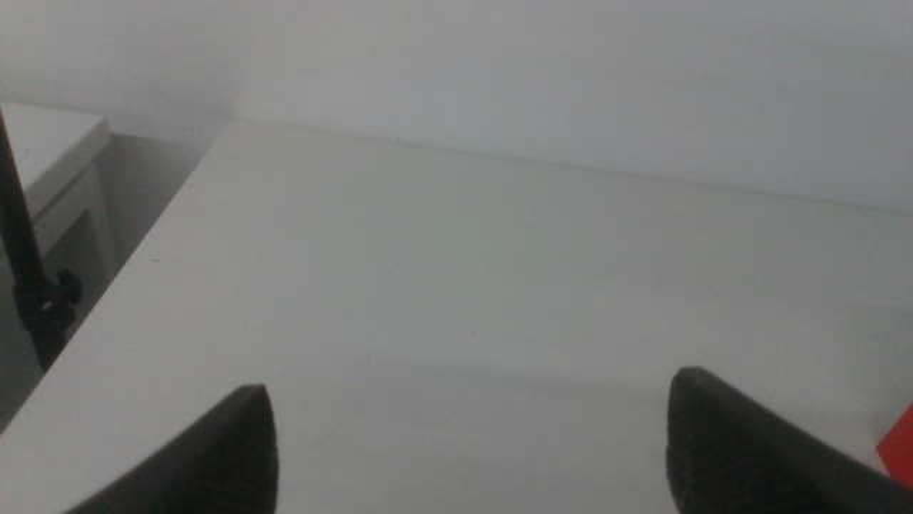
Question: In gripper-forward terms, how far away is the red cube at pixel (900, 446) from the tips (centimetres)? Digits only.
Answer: 20.8

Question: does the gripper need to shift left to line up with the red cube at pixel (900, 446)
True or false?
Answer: False.

